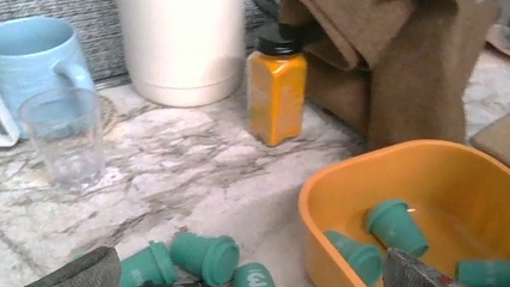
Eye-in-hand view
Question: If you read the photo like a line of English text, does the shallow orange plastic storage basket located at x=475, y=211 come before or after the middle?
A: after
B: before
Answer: A

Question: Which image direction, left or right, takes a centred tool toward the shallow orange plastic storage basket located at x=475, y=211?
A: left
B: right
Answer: B

